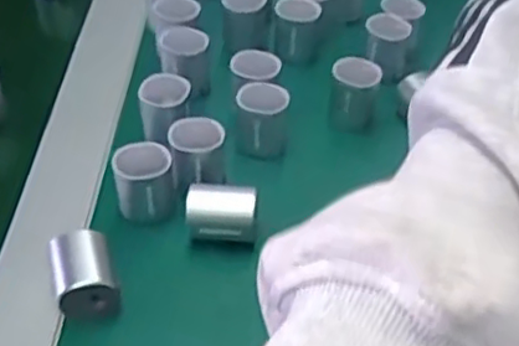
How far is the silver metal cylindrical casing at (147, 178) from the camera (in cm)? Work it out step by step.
Edge pixels: (143, 141), (143, 224)
Physical size ≈ 4.6 cm
Size in the image = 224 − 141 = 83 px
Focal length ≈ 760 px
Distance = focal length × physical size / size in the image = 760 × 4.6 / 83 = 42.1 cm
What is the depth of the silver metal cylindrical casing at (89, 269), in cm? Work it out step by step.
Edge pixels: (73, 230), (95, 320)
Physical size ≈ 4.6 cm
Size in the image = √((95 − 73)² + (320 − 230)²) = 93 px
Distance = focal length × physical size / size in the image = 760 × 4.6 / 93 = 37.6 cm
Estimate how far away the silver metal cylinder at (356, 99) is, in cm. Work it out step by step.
Edge pixels: (356, 56), (356, 133)
Physical size ≈ 4.9 cm
Size in the image = 133 − 56 = 77 px
Distance = focal length × physical size / size in the image = 760 × 4.9 / 77 = 48.4 cm
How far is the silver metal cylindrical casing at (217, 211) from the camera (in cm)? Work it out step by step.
Edge pixels: (185, 215), (257, 215)
Physical size ≈ 3.9 cm
Size in the image = 257 − 185 = 72 px
Distance = focal length × physical size / size in the image = 760 × 3.9 / 72 = 41.2 cm
